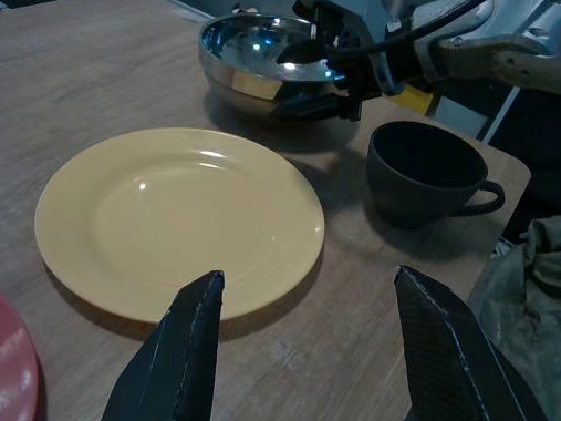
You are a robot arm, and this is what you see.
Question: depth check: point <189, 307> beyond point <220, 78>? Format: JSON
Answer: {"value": false}

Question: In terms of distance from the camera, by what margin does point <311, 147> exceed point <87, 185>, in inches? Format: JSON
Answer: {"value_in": 4.9}

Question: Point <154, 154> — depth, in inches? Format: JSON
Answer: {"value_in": 15.3}

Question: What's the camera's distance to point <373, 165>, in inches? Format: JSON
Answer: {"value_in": 14.6}

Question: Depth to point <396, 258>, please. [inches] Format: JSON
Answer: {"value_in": 14.5}

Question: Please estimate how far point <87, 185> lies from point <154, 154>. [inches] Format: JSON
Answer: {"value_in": 2.7}

